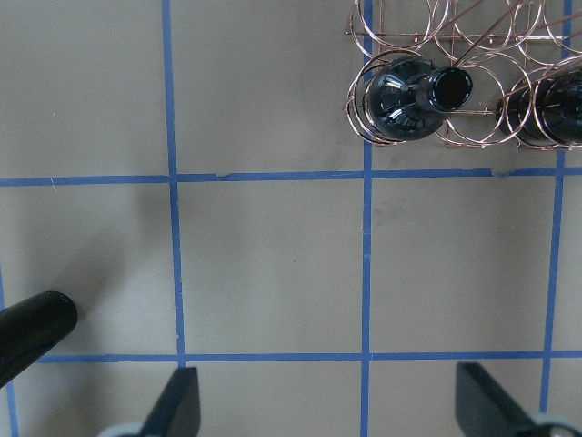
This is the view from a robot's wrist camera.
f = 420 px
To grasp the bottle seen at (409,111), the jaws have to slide right.
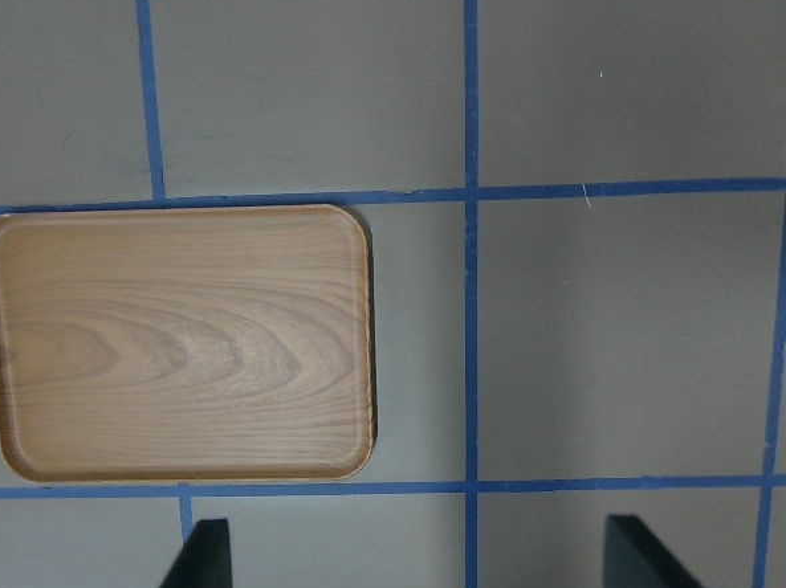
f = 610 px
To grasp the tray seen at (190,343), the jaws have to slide left.
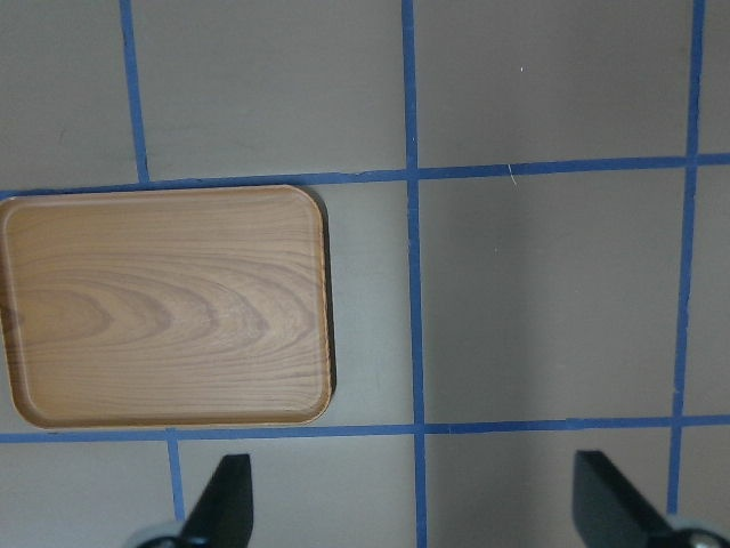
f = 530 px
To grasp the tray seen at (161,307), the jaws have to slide left.
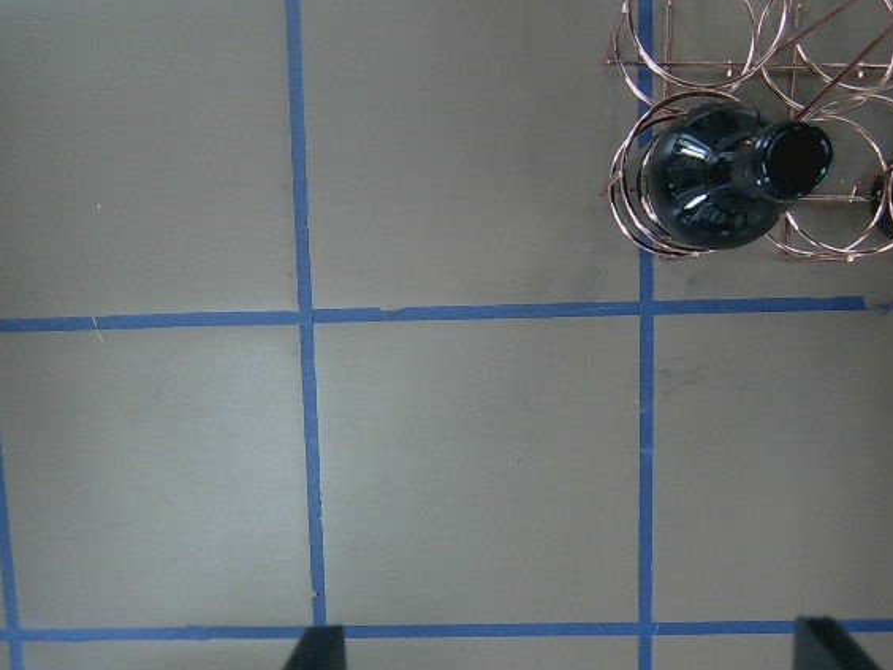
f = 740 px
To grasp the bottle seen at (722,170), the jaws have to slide right.
